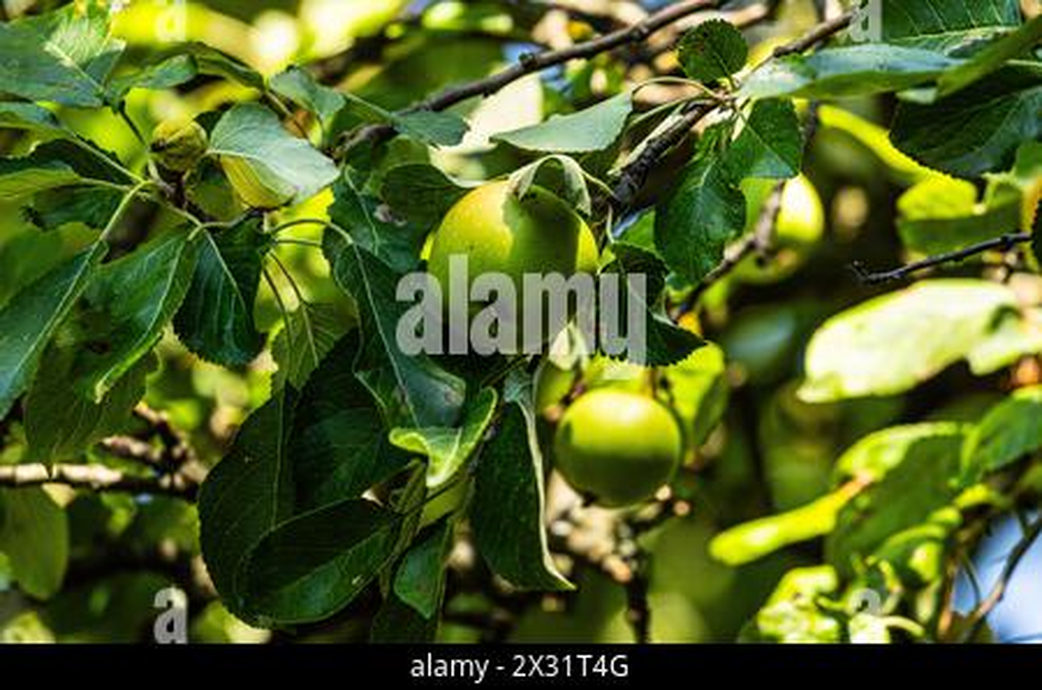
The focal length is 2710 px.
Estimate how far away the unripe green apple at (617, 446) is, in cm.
117.7
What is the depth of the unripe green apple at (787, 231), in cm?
140.2
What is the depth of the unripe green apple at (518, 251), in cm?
83.4
